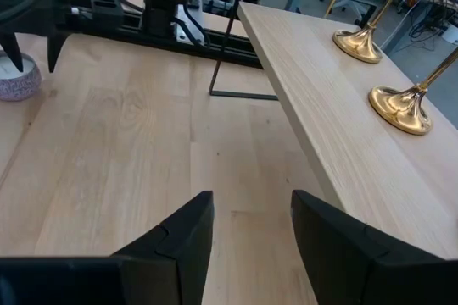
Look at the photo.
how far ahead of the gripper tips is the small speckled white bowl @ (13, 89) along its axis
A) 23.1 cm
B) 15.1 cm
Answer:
A
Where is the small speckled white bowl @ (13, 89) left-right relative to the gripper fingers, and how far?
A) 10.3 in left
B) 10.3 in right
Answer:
A
